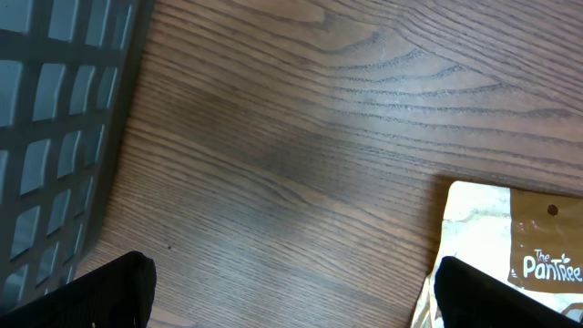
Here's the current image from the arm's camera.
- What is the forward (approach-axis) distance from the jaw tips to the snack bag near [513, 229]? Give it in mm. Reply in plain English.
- The forward distance from the fingertips along the gripper's axis to the snack bag near [513, 229] is 88 mm.
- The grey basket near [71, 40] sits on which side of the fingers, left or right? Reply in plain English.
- The side of the gripper that the grey basket near [71, 40] is on is the left.
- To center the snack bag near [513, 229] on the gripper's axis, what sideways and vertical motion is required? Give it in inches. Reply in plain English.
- The alignment correction needed for the snack bag near [513, 229] in gripper coordinates is 5.9 in to the right and 2.1 in down.
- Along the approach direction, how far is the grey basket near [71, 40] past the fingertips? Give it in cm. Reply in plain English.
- The fingertips would draw level with the grey basket near [71, 40] after a forward move of 7.1 cm.
